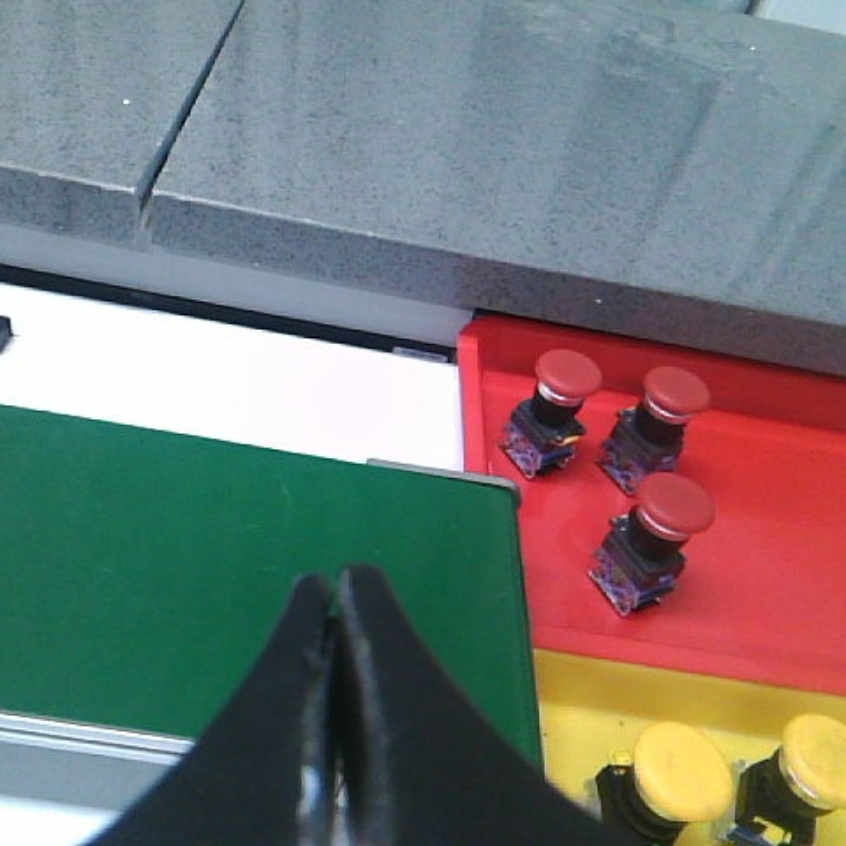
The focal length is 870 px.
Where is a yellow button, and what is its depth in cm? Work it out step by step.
Location: (681, 774)
Edges: (635, 772), (728, 772)
Size in the image = 728 − 635 = 93 px
Physical size ≈ 3.6 cm
Depth = focal length × physical size / size in the image = 870 × 3.6 / 93 = 33.7 cm
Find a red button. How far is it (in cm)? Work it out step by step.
Location: (674, 503)
Edges: (638, 506), (714, 506)
Size in the image = 714 − 638 = 76 px
Physical size ≈ 3.7 cm
Depth = focal length × physical size / size in the image = 870 × 3.7 / 76 = 42.4 cm
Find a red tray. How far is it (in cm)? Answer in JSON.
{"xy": [786, 594], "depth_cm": 49.5}
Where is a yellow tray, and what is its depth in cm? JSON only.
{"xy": [594, 704], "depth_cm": 42.3}
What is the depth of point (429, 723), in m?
0.077
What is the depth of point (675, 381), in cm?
49.9
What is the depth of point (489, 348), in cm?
58.8
